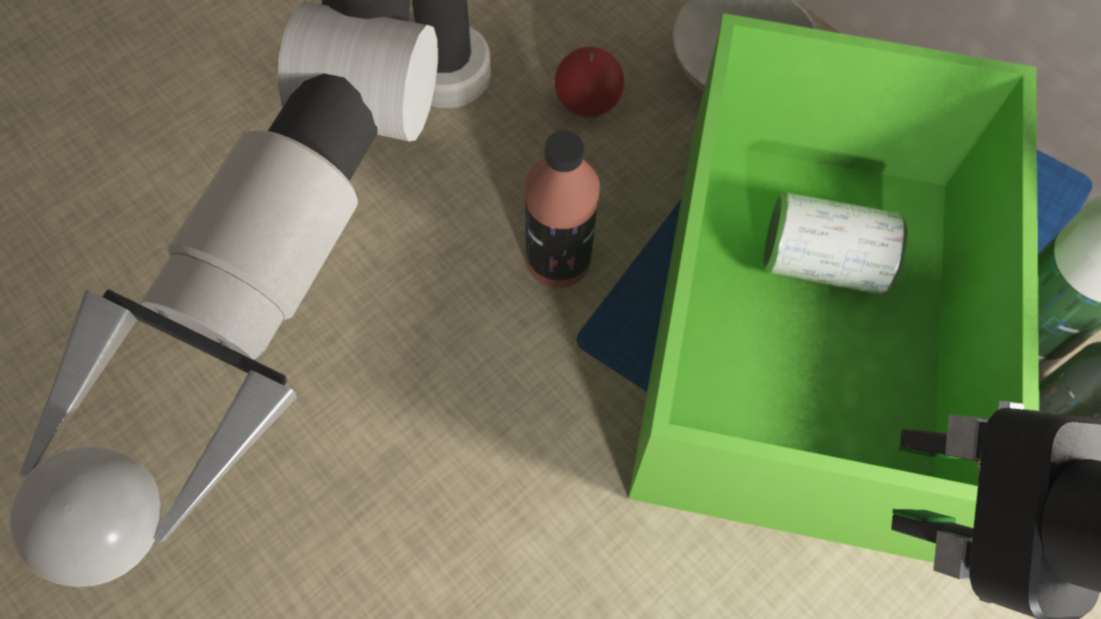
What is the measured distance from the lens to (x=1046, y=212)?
94.9 cm

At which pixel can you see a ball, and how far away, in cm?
(85, 516), 44.4 cm

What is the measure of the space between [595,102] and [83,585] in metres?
0.641

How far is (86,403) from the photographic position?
33.38 inches

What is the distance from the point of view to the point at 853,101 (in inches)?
34.53

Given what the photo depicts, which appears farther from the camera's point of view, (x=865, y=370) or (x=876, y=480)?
(x=865, y=370)

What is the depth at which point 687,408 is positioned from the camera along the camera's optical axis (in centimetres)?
85.2

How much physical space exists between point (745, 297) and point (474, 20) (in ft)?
1.369

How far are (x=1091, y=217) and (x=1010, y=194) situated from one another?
75mm

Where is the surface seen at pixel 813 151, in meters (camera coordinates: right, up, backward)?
(0.255, 0.153, -0.952)

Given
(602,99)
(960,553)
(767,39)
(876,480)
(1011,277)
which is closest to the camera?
(960,553)

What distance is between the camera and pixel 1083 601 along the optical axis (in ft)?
1.365

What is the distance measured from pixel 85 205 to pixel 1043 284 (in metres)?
0.849

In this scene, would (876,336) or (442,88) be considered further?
(442,88)

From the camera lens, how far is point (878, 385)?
865mm

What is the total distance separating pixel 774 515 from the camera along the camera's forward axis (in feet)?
2.543

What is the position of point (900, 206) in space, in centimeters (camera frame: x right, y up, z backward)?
(33.7, 9.9, -94.5)

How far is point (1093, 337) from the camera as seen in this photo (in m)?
0.893
